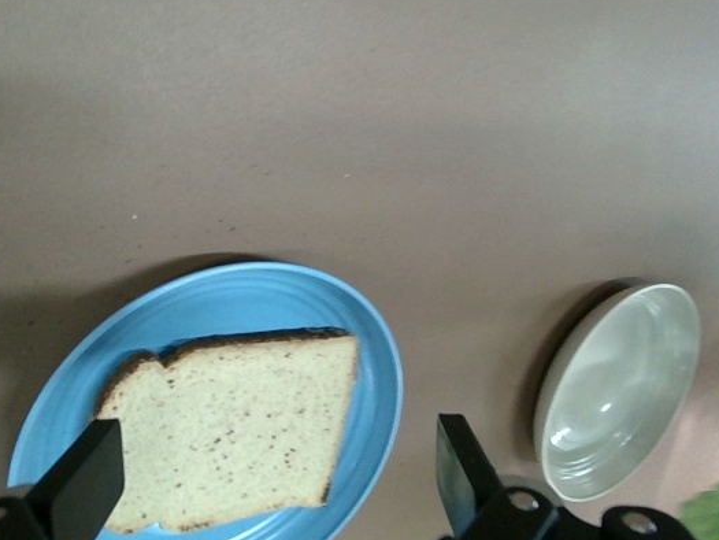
### Where should a robot be, left or right of the bread slice at (237, 429), to pull it away from the side edge of the picture it's nearest?
right

### With pixel columns counted from the left edge, is the centre column minus the bread slice at (237, 429)'s column negative or positive?
positive

